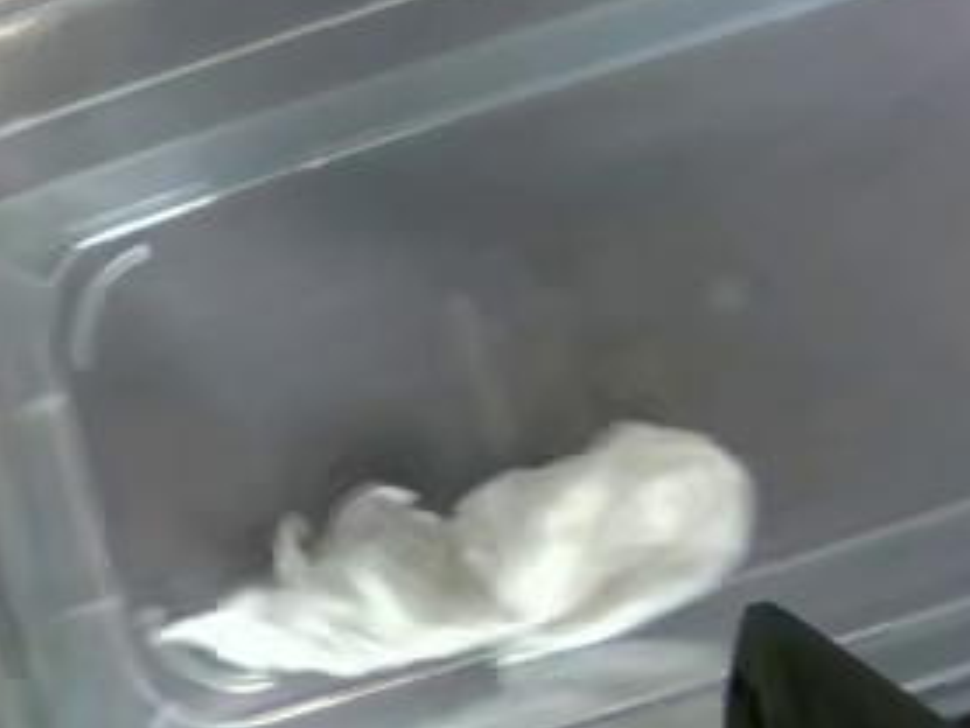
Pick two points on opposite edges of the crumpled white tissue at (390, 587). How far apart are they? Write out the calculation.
Physical span ≈ 12.5 cm
Edge pixels: (160, 645), (755, 498)
Apparent span = √((755 - 160)² + (645 - 498)²) = 613 px
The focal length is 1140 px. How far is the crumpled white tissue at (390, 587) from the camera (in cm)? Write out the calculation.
Distance from the camera = focal length × physical span / apparent span = 1140 × 12.5 / 613 = 23.2 cm
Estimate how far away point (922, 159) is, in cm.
25.1
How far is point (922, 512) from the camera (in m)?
0.236
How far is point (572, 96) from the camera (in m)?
0.260
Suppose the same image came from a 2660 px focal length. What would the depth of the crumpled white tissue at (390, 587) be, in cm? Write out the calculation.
Distance from the camera = focal length × physical span / apparent span = 2660 × 12.5 / 613 = 54.2 cm
